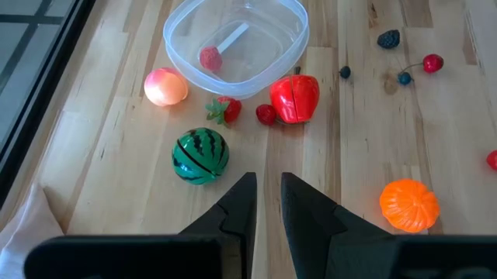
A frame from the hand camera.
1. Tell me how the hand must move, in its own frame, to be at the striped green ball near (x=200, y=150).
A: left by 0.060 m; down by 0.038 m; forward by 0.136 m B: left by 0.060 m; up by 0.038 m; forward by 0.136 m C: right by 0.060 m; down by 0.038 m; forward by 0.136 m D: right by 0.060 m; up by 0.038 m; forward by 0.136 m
A: left by 0.060 m; down by 0.038 m; forward by 0.136 m
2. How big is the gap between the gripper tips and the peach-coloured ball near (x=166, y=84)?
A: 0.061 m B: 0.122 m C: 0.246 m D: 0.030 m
C: 0.246 m
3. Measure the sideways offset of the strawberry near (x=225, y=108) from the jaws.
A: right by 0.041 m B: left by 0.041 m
B: left by 0.041 m
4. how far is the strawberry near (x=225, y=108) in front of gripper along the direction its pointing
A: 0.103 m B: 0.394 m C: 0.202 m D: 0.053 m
C: 0.202 m
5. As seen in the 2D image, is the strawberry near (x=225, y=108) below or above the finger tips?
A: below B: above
B: above
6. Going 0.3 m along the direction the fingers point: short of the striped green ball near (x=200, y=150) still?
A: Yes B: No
B: No
